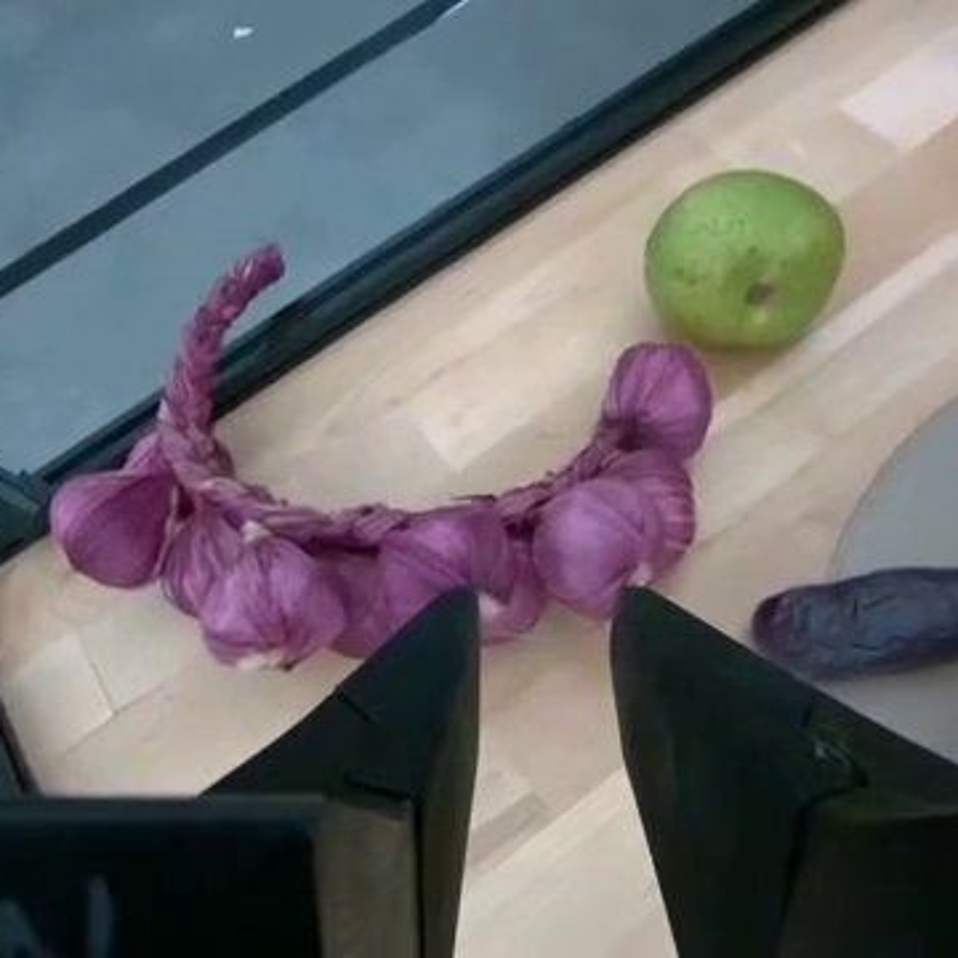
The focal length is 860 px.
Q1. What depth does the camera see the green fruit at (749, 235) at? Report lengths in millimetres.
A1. I'd say 344 millimetres.

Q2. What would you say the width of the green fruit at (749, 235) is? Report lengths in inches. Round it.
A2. About 3 inches, judging by the image.

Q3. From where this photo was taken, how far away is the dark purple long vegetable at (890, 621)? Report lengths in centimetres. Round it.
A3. Estimated at 30 centimetres.

